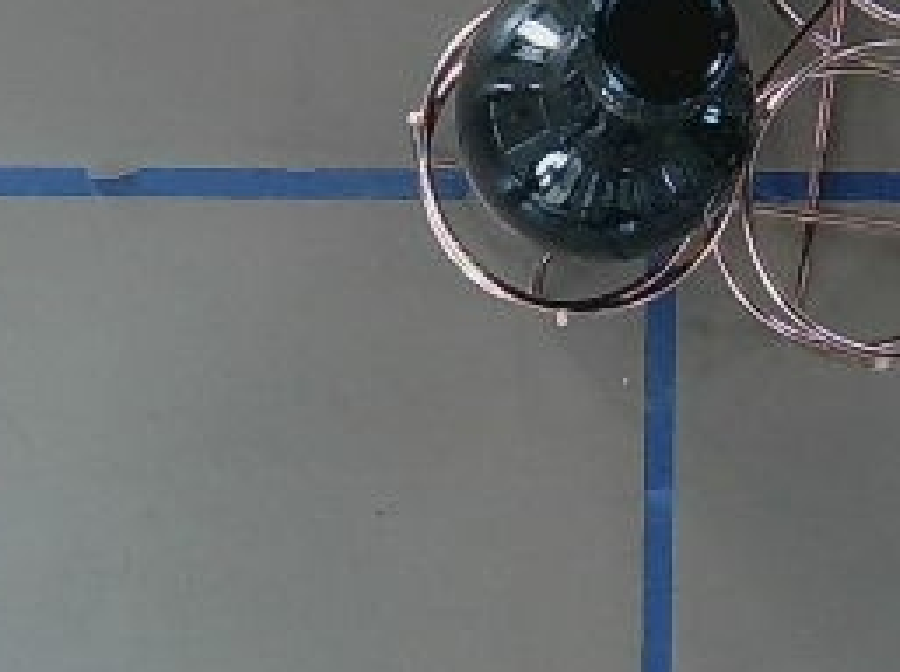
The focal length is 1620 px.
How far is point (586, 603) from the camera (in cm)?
53.6
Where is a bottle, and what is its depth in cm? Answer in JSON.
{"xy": [607, 82], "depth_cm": 28.6}
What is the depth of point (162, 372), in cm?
53.1
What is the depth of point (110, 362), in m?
0.531
